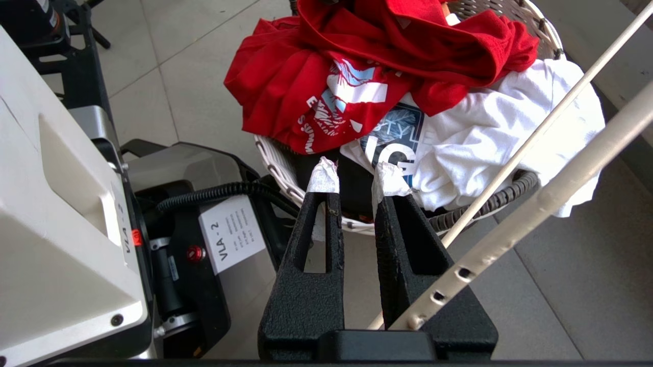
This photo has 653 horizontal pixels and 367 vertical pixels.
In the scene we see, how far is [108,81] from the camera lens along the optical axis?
110.3 cm

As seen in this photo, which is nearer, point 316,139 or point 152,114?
point 316,139

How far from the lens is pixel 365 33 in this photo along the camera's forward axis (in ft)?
1.228

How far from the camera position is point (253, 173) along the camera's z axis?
0.585 metres

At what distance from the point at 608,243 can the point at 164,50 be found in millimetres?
1233

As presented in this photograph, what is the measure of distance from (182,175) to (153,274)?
0.174 meters

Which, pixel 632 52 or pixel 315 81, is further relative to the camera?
pixel 632 52

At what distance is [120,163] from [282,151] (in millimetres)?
291

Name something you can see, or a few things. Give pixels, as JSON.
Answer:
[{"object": "off-white wire hanger", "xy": [557, 111]}]

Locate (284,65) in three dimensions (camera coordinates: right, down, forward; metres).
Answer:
(-0.051, -0.141, 0.396)

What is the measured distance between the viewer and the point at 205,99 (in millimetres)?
950

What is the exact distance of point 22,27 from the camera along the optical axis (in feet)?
2.035

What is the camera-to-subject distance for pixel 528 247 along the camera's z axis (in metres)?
0.606

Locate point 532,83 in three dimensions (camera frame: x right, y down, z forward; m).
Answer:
(0.198, -0.097, 0.318)

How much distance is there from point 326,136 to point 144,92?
0.891m

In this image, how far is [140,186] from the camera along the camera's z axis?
608 millimetres

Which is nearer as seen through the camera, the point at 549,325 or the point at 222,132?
the point at 549,325

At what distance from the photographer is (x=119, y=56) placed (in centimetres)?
111.6
